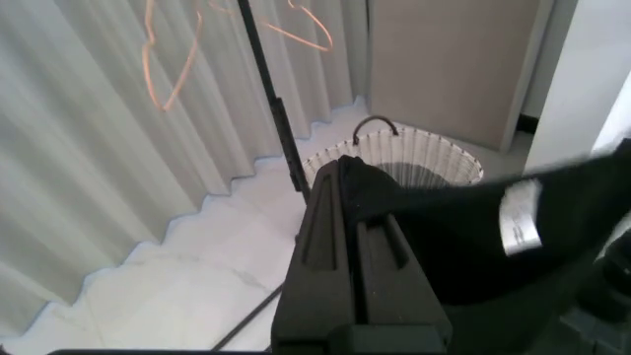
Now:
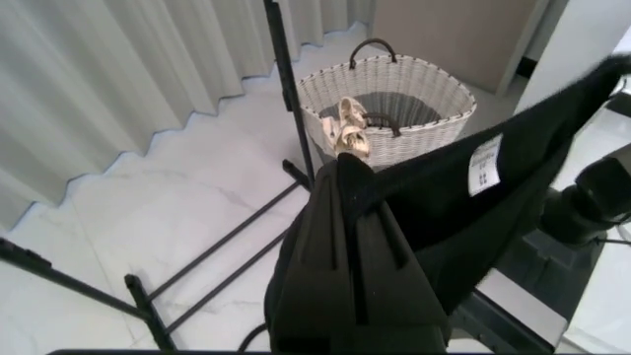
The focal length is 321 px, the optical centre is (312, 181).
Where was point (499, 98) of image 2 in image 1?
[503, 155]
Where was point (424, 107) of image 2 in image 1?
[431, 175]
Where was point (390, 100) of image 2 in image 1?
[396, 169]
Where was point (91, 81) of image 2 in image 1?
[110, 176]
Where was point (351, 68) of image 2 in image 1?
[355, 144]
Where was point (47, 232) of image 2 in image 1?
[60, 331]
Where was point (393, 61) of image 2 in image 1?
[395, 134]
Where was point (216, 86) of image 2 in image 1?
[228, 168]
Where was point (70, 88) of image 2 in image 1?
[91, 184]
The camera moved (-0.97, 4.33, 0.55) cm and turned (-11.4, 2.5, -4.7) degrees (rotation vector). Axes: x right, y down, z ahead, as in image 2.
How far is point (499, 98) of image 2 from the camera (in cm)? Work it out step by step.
Same point in image 1: (503, 155)
Lens distortion: small
Corrected for the turn = (503, 155) rotated by (11.4, -2.5, 4.7) degrees = (494, 106)
Parallax in y = 106 − 98 = 8 px, too small to triangulate
Estimated depth ≈ 150.1 cm
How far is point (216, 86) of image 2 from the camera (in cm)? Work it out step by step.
Same point in image 1: (228, 168)
Lens distortion: small
Corrected for the turn = (228, 168) rotated by (11.4, -2.5, 4.7) degrees = (214, 94)
Parallax in y = 94 − 86 = 8 px, too small to triangulate
Estimated depth ≈ 157.0 cm
